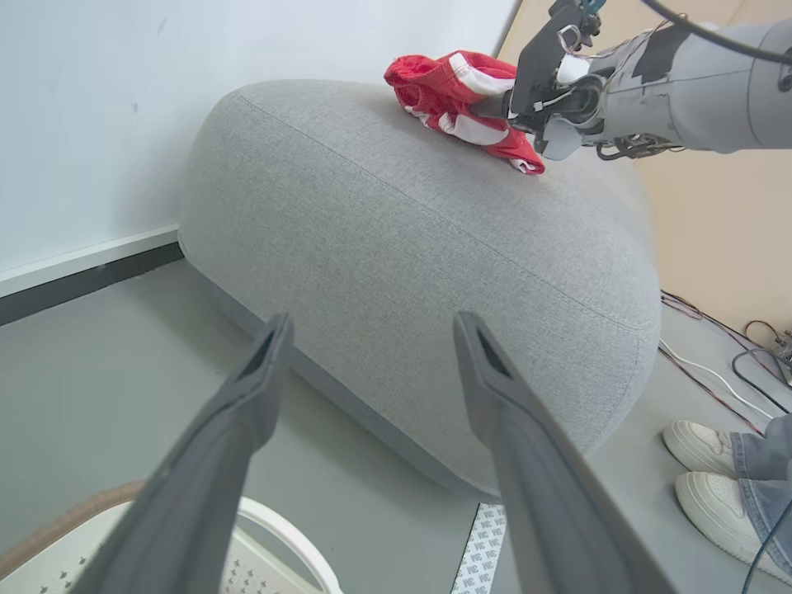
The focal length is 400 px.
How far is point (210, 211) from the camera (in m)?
0.477
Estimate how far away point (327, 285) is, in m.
0.427
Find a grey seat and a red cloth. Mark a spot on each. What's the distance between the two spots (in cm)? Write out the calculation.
Grey seat: at (363, 225), depth ≈ 39.6 cm
Red cloth: at (447, 83), depth ≈ 41.9 cm
Gap across the image ≈ 18.1 cm
Depth gap = 41.9 − 39.6 = 2.3 cm
Straight-line distance = √(gap across the image² + depth gap²) = √(18.1² + 2.3²) = 18.2 cm
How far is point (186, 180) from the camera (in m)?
0.489
